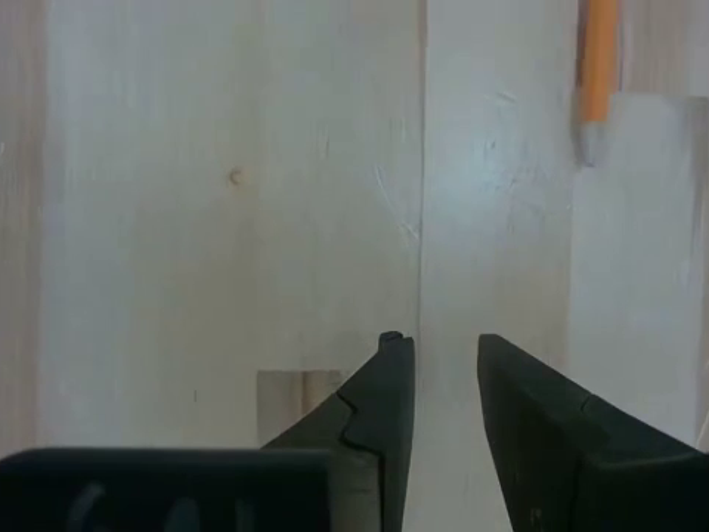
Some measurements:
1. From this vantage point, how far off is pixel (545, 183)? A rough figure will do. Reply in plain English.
The depth of pixel (545, 183) is 13 cm.
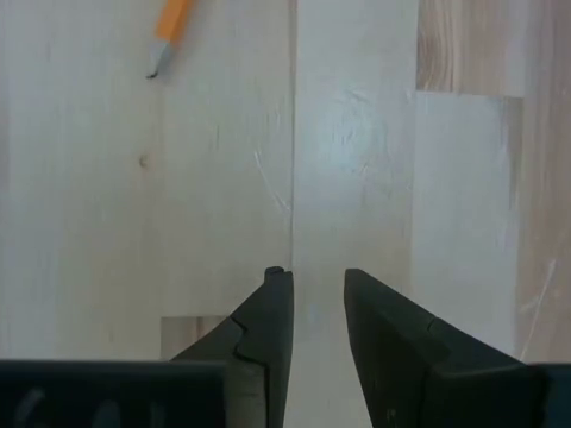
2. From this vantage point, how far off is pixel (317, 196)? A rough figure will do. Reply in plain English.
The depth of pixel (317, 196) is 13 cm.
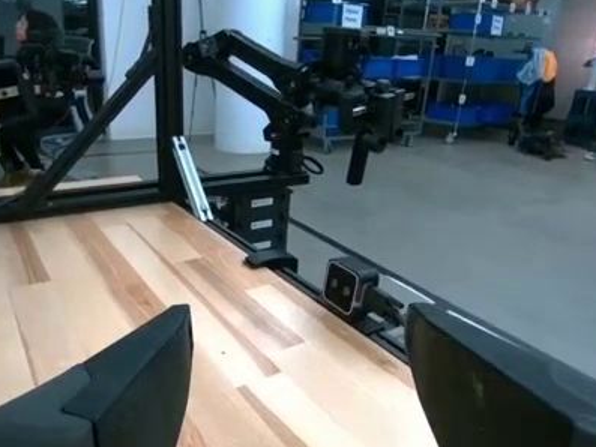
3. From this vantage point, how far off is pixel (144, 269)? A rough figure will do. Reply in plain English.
The depth of pixel (144, 269) is 55 cm.
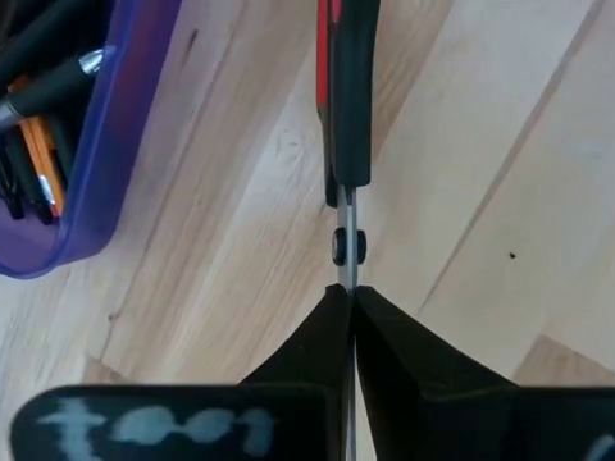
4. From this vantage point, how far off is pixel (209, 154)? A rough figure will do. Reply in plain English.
The depth of pixel (209, 154) is 18 cm.
